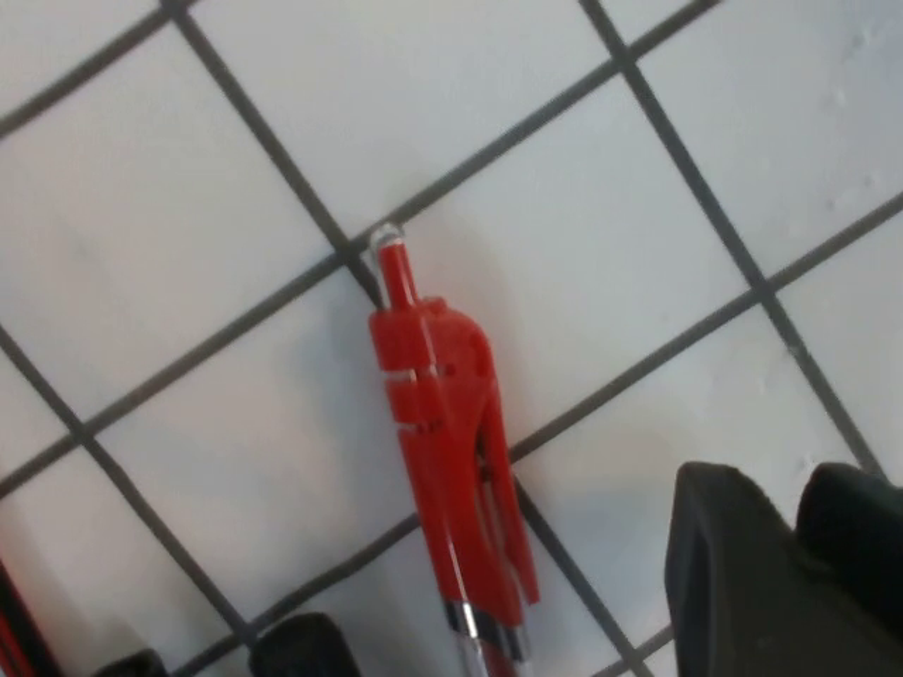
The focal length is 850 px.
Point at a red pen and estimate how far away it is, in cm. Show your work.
Pixel: (433, 353)
Opposite edges: (407, 463), (504, 438)
Span in pixels = √((504 − 407)² + (463 − 438)²) = 100 px
Actual span ≈ 1.5 cm
Distance = focal length × actual span ÷ span in pixels = 850 × 1.5 ÷ 100 = 12.8 cm
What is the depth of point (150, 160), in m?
0.12
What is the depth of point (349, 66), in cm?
12.0
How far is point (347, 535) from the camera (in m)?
0.13
